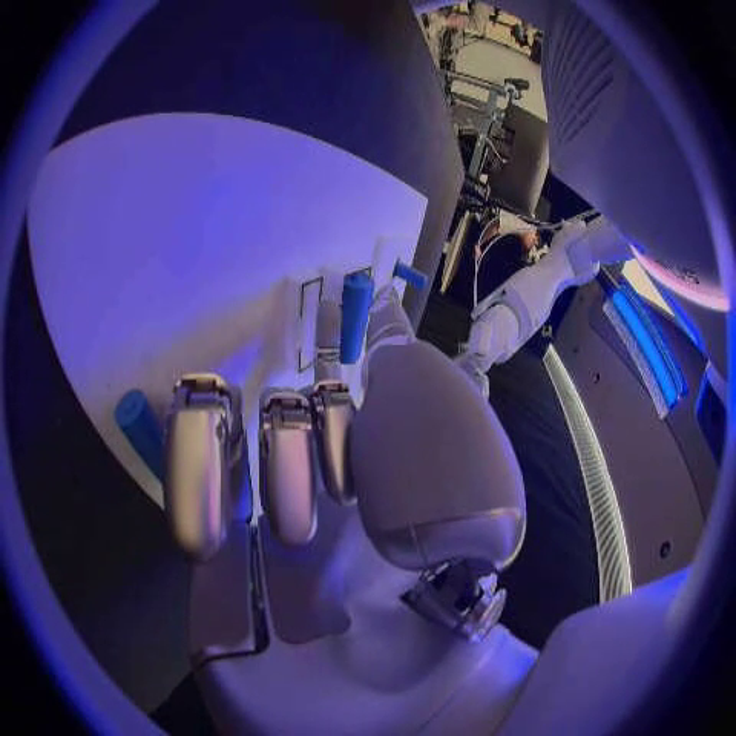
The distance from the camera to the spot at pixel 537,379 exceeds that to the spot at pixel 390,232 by 163 cm.
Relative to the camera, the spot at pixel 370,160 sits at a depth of 13 cm.
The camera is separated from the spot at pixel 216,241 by 7 cm.
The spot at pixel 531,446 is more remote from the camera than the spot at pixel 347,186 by 108 cm.
